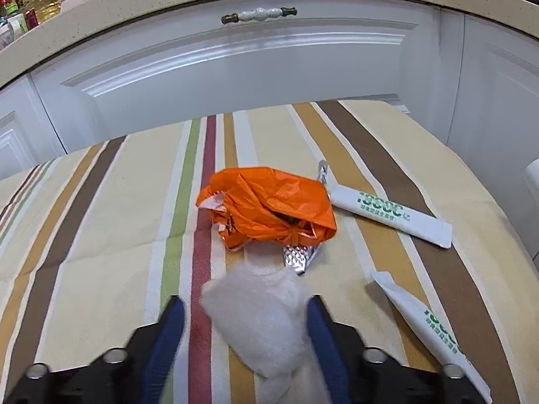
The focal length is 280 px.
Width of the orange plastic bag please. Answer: approx. 3.7 centimeters
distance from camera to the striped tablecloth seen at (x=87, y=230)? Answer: approx. 21.6 centimeters
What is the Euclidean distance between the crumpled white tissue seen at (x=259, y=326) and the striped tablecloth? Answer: approx. 18.1 centimeters
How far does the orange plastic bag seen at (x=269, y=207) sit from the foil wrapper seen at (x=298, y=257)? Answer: approx. 3.7 centimeters
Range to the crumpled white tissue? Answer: approx. 11.6 centimeters
